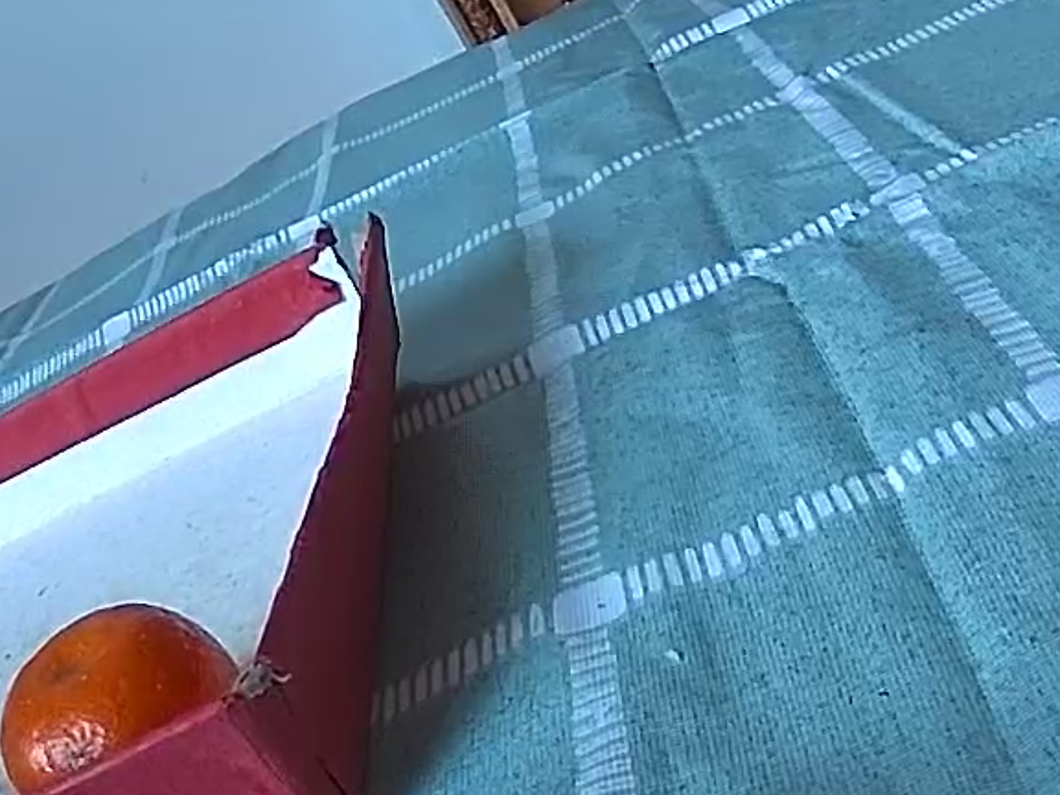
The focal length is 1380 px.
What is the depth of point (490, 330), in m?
0.350
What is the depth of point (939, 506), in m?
0.200
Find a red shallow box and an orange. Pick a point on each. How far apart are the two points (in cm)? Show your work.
Red shallow box: pixel (207, 477), depth ~ 36.5 cm
Orange: pixel (115, 676), depth ~ 23.3 cm
Gap across the image ~ 4.3 cm
Depth gap = 36.5 - 23.3 = 13.2 cm
Total distance = sqrt(gap across the image**2 + depth gap**2) = sqrt(4.3**2 + 13.2**2) = 13.9 cm
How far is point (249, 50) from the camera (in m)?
0.896
